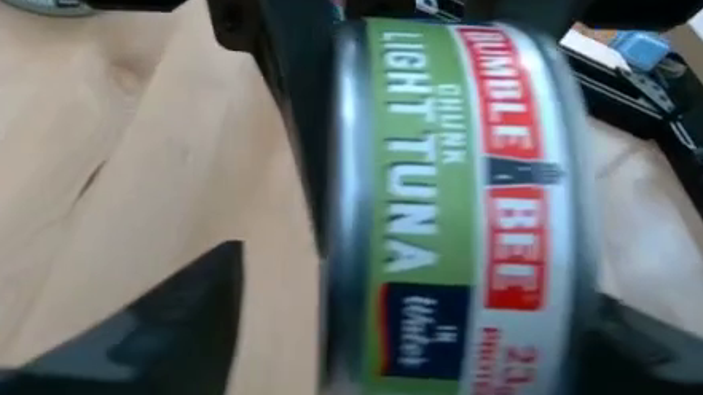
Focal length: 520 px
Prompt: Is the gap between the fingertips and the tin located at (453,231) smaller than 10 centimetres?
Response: yep

